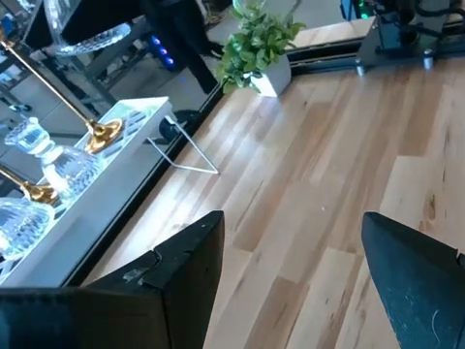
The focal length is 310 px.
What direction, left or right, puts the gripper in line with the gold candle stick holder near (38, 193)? left
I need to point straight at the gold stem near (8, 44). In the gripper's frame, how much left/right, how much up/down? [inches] left 12.1 in; up 3.0 in
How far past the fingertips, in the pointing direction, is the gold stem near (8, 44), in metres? 0.289 m
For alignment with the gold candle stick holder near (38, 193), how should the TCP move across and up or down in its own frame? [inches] left 11.5 in; down 3.7 in
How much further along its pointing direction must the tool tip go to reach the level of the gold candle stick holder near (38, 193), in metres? 0.257 m
